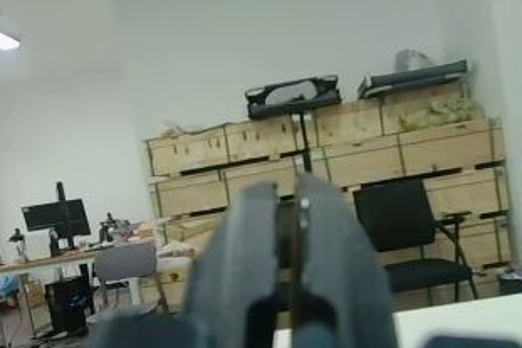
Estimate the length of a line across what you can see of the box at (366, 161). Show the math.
Physical size ≈ 51.4 cm
Opposite edges: (327, 167), (400, 156)
Size in pixels = √((400 - 327)² + (167 - 156)²) = 74 px
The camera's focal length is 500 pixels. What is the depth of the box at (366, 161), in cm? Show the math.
Distance from the camera = focal length × physical size / size in pixels = 500 × 51.4 / 74 = 347.3 cm
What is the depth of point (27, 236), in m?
3.743
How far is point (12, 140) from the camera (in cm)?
501.2
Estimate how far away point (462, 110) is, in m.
3.400
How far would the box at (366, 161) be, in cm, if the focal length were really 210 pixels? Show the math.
Distance from the camera = focal length × physical size / size in pixels = 210 × 51.4 / 74 = 145.9 cm
